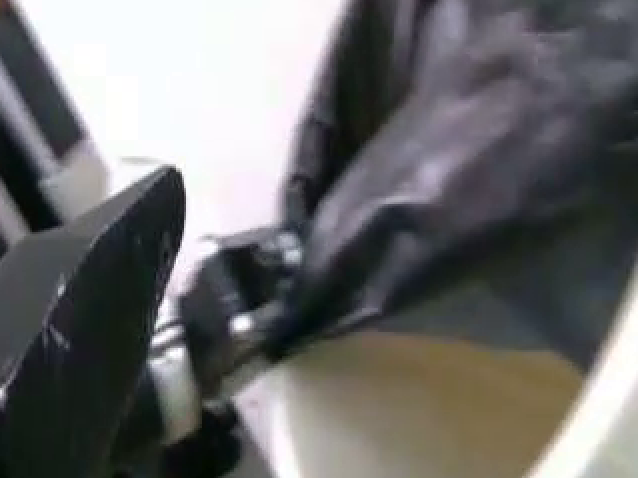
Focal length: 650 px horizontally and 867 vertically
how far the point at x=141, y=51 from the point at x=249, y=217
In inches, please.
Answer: 7.1 in.
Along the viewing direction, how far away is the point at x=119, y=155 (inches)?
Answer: 32.5 in.
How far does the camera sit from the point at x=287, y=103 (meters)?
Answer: 0.653 m.
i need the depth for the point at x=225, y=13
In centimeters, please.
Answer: 64.2 cm.
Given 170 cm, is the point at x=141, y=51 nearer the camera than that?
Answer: Yes.
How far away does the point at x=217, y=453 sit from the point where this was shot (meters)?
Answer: 1.215 m.
